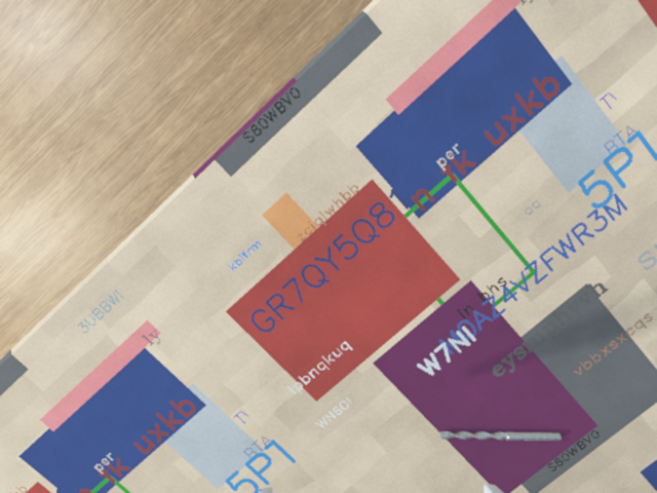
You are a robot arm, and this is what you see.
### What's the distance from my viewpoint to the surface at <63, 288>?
113.2 cm

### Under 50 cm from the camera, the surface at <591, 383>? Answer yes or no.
yes

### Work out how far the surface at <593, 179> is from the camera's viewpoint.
18.1 cm

